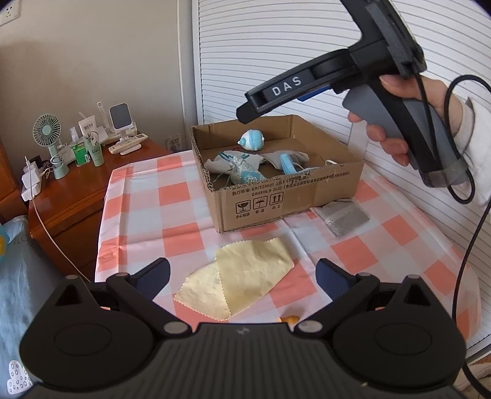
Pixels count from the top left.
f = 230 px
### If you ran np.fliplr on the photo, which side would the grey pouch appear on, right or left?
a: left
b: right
a

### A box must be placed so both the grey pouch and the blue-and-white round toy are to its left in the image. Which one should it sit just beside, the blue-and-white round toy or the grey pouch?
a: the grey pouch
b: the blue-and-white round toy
a

